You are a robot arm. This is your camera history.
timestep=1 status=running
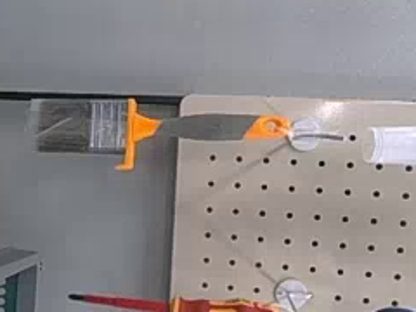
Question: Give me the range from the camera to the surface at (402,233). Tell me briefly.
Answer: Roughly 41.9 centimeters from the viewpoint.

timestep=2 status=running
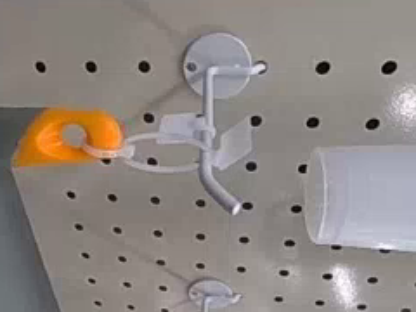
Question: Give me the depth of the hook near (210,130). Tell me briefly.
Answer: That's 13.6 centimeters.

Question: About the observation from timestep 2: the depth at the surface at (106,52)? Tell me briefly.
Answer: Roughly 19.0 centimeters from the viewpoint.

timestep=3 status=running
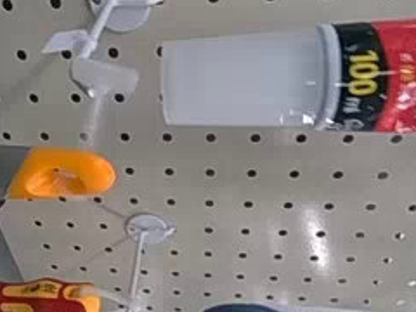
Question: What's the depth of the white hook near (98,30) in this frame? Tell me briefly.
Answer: About 16.2 centimeters from the camera.

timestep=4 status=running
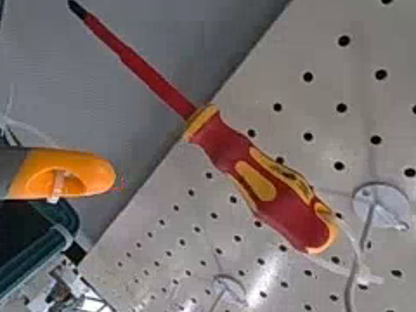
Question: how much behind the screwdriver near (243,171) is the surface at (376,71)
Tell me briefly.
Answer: My estimate is 3.3 centimeters.

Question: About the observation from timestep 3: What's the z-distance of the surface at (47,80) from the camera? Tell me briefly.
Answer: The surface at (47,80) sits about 22.9 centimeters away.

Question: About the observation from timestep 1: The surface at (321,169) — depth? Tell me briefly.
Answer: 41.9 centimeters, roughly.

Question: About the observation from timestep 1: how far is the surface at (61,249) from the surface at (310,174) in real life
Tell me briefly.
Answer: Around 31.6 centimeters, point to point.

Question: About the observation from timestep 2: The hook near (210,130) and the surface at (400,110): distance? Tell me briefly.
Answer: They're about 11.2 centimeters apart.

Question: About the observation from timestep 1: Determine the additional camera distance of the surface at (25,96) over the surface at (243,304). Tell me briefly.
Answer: That's about 9.3 centimeters.

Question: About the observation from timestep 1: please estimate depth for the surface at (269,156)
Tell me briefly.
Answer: That's 42.0 centimeters.

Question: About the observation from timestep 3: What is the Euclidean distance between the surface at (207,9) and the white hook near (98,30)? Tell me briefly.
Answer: 6.9 centimeters or so.

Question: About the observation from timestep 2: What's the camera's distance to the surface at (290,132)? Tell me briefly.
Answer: Maybe 20.8 centimeters.

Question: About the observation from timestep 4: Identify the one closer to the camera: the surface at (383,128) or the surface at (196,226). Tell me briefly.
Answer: The surface at (383,128) is closer.

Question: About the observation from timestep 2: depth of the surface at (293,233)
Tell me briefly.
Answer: Roughly 24.5 centimeters.

